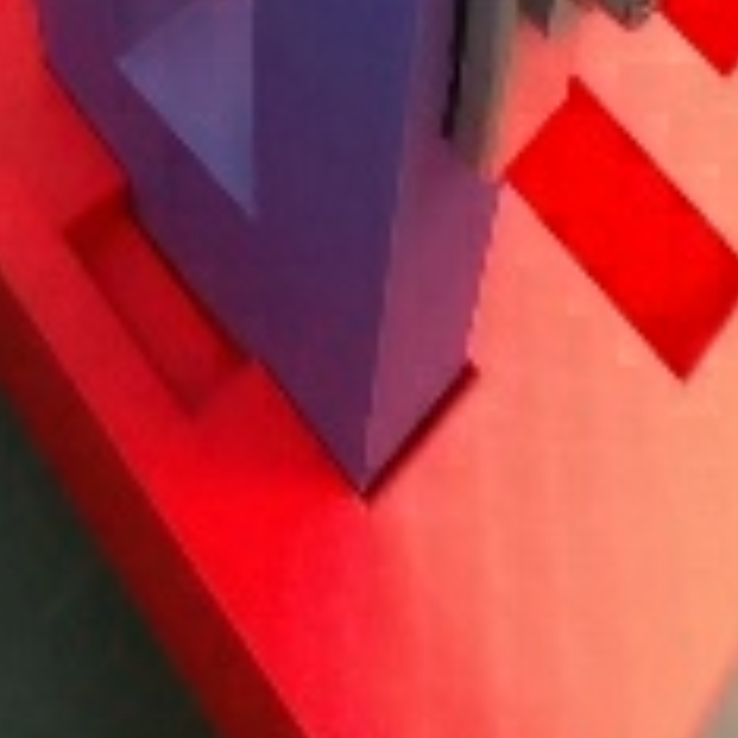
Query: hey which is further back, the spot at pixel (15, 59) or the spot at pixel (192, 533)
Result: The spot at pixel (15, 59)
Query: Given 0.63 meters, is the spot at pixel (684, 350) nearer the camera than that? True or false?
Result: True
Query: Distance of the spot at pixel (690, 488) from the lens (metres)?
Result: Approximately 0.205 meters
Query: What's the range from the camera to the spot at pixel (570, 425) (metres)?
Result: Approximately 0.205 meters
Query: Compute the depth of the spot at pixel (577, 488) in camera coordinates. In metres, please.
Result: Approximately 0.200 meters
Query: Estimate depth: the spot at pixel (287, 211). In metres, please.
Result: Approximately 0.162 meters
